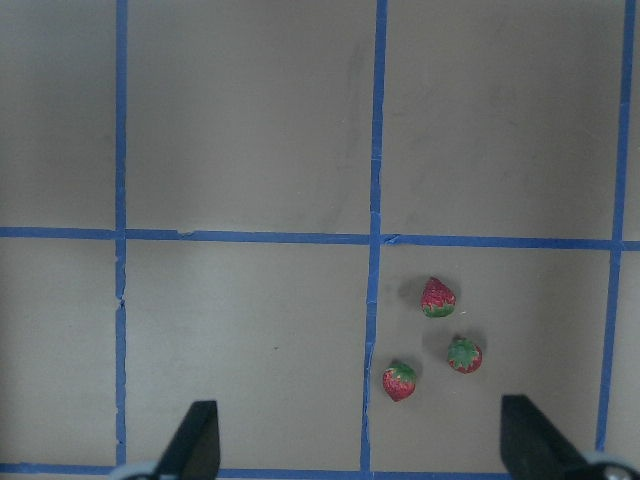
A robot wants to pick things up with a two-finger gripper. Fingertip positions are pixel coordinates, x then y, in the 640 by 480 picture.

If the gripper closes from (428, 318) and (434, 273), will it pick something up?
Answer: Yes

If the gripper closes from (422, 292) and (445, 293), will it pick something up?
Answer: No

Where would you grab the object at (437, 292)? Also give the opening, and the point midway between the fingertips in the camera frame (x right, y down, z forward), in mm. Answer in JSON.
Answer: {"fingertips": [[414, 319], [450, 275]], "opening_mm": 54, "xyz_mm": [106, 54, 445]}

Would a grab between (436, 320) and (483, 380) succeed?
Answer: Yes

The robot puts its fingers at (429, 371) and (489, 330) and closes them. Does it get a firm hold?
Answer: Yes

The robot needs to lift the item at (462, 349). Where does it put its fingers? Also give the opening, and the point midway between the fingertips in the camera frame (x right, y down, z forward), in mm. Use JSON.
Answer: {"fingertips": [[440, 370], [479, 333]], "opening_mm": 52, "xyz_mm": [134, 107, 450]}

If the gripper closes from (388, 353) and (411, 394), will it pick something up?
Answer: Yes

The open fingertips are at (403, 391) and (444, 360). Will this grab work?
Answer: No

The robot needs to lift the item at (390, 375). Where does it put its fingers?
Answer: [[371, 386], [422, 364]]

